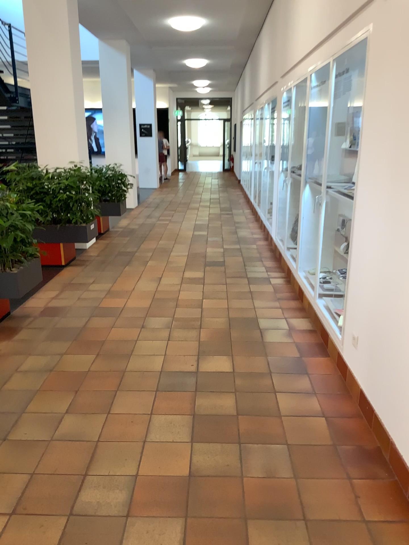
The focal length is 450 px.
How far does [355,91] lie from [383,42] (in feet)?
6.23

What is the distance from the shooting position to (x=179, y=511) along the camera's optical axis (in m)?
1.97

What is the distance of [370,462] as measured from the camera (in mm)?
2271

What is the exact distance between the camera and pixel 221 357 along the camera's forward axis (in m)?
3.34

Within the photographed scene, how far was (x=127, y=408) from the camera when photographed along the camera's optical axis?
2699mm

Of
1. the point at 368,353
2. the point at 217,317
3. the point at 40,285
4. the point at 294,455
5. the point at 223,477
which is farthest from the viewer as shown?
the point at 40,285

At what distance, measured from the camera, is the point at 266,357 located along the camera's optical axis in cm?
333

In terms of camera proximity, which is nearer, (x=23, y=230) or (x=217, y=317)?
(x=23, y=230)

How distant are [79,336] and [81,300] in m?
0.83

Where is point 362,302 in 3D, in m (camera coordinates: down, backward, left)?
(0.21, -2.61, -0.91)

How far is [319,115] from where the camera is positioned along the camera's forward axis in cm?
433

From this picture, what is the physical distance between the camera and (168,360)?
3.31 meters

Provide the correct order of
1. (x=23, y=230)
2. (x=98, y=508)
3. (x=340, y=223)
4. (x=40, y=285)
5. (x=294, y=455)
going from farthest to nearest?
(x=40, y=285) > (x=340, y=223) > (x=23, y=230) > (x=294, y=455) > (x=98, y=508)

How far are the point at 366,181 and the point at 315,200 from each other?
2.06 meters

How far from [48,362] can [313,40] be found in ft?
11.0

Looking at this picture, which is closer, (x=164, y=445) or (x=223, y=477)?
(x=223, y=477)

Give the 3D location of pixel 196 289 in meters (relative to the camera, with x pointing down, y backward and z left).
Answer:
(0.24, -4.71, 0.08)

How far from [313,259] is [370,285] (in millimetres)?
2147

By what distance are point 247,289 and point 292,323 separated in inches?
34.9

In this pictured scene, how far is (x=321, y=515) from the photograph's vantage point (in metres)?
1.95

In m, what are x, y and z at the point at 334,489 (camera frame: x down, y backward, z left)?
(1.03, -2.09, -0.60)

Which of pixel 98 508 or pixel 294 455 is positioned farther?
pixel 294 455

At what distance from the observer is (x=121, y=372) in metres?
3.12
